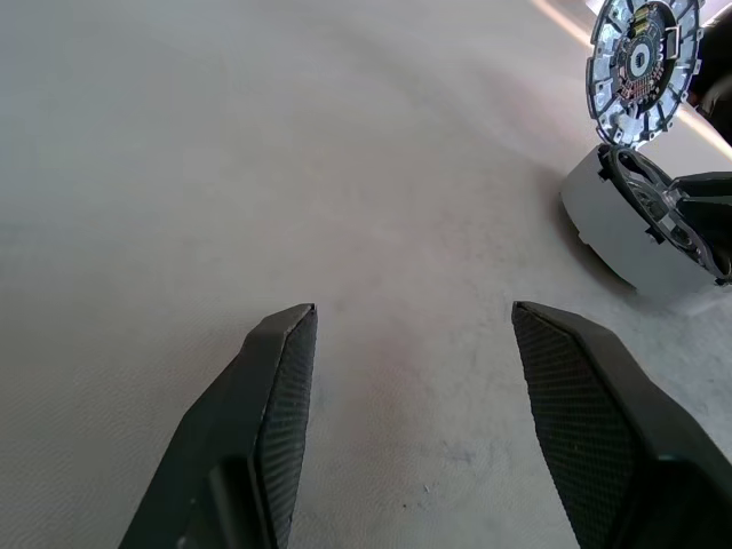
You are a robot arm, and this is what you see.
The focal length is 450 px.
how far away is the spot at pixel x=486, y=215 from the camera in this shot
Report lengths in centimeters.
18.9

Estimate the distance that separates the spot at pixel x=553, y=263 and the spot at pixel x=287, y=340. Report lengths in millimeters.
149

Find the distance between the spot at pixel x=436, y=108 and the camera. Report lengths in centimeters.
22.4

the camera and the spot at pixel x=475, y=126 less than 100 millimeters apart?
no

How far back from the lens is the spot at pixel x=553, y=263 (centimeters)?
19.2

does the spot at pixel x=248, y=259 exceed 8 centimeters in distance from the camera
yes

